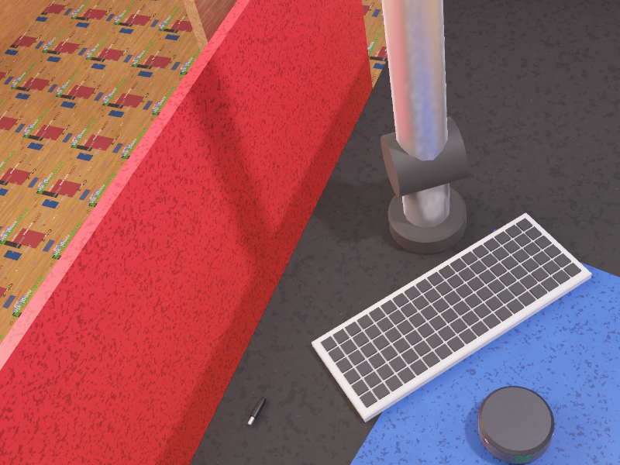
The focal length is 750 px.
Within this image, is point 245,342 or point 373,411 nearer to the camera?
point 373,411

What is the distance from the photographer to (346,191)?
1.16 meters

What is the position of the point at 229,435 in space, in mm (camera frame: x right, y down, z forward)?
(-102, 257, 945)

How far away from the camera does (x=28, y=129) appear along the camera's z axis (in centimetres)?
269.4

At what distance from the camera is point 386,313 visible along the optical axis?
99.8 centimetres

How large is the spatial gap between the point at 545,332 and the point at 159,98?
79.10 inches

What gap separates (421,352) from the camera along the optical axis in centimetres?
95.3

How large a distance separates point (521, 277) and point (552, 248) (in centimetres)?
6.3

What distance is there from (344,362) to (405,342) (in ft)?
0.27

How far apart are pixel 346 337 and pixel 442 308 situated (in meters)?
0.13

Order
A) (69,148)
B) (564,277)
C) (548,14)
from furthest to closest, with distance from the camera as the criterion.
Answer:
1. (69,148)
2. (548,14)
3. (564,277)

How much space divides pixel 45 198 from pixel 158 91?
1.854 feet

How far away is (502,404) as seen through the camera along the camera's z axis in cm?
87.5

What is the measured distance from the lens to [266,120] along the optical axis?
1.29m

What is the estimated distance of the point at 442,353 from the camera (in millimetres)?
948

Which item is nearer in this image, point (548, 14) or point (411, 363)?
point (411, 363)

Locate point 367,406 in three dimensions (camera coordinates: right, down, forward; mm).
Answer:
(71, 214, 921)

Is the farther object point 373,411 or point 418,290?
point 418,290

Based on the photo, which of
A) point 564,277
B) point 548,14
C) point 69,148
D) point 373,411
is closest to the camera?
point 373,411

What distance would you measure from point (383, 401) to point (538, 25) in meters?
0.76

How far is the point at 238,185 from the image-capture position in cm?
124.4

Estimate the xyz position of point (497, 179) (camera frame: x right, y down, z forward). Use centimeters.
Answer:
(28.2, -8.0, 112.4)

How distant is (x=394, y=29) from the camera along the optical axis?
797mm
